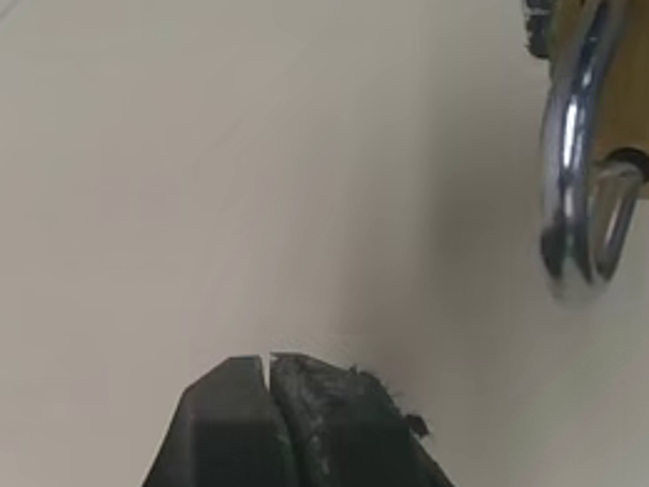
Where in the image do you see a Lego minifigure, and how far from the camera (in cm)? There isn't a Lego minifigure in this view.
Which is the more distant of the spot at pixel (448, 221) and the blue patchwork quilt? I don't see the blue patchwork quilt anywhere in the frame.
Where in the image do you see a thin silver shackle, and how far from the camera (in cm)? (587, 183), 8 centimetres
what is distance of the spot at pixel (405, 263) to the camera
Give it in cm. 29 centimetres
